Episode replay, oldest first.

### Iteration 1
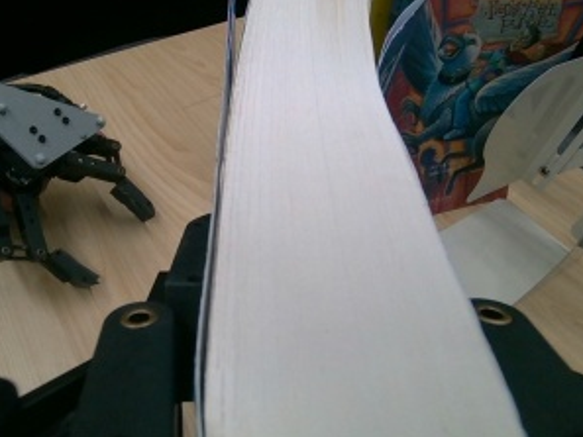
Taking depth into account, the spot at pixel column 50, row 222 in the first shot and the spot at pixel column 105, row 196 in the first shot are 5.2 centimetres apart.

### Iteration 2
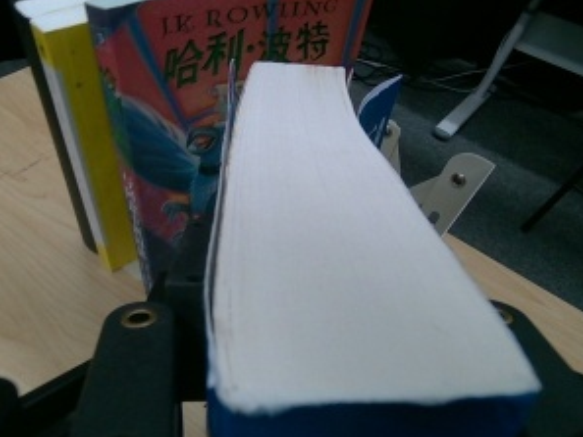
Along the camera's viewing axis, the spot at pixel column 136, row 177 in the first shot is 40.2 centimetres out.
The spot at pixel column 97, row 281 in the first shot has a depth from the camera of 30.8 centimetres.
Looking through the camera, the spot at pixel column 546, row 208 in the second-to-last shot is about 43.7 centimetres away.
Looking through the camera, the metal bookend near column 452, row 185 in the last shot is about 28.5 centimetres away.
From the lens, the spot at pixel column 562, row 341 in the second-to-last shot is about 34.4 centimetres away.
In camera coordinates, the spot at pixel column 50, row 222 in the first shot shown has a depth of 35.7 centimetres.
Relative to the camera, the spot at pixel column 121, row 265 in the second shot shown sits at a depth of 35.9 centimetres.
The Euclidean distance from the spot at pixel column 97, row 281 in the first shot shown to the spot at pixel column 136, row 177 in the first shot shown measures 12.8 centimetres.
